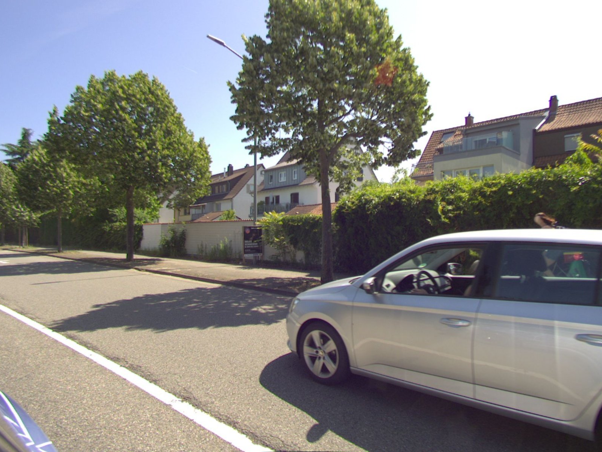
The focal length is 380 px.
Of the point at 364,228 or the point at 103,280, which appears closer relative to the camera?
the point at 364,228

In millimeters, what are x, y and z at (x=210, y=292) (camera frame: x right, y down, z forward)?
(-2531, 1816, 10675)

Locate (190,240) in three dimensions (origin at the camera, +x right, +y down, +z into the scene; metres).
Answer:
(-6.03, 0.75, 20.68)

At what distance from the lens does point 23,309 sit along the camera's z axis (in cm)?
832

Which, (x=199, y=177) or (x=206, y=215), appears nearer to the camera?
(x=199, y=177)

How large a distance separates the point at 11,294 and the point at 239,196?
4187 centimetres

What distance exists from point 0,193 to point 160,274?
39.0 metres

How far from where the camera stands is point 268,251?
14.9 meters

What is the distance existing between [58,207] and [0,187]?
26018mm

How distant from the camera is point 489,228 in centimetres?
884

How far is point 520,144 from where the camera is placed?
25214mm

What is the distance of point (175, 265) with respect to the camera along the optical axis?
20385 millimetres

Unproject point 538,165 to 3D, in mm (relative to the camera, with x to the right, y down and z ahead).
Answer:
(17512, -4305, 27159)

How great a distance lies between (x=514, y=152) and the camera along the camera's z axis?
83.2 feet

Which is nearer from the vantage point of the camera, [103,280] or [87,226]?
[103,280]

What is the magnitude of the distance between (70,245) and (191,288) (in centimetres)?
3169

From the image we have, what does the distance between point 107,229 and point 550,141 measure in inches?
1333

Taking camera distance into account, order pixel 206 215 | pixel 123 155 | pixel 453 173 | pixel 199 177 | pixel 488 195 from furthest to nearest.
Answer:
pixel 206 215
pixel 453 173
pixel 123 155
pixel 199 177
pixel 488 195

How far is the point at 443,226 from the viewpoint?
966 cm

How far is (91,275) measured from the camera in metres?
15.7

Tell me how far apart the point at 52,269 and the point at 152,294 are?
11594mm

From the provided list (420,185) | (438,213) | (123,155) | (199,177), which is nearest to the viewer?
(438,213)

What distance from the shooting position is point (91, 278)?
14935 mm
